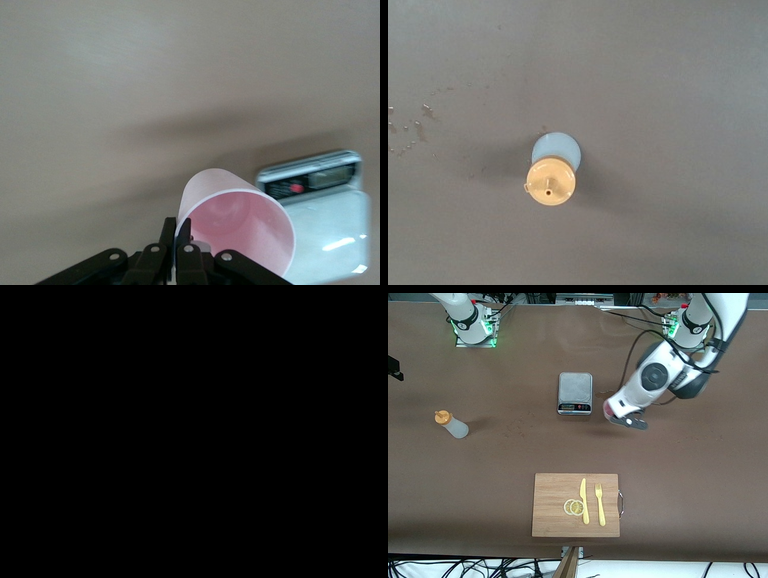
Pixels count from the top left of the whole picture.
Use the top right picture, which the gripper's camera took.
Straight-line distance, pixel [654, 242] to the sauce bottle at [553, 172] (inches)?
10.2 in.
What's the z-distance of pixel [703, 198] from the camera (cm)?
59.5 cm.
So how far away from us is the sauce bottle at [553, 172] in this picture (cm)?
42.2 cm.
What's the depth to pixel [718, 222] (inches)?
23.6 in.
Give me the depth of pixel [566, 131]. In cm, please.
57.7 cm.
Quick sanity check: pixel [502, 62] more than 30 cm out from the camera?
Yes.
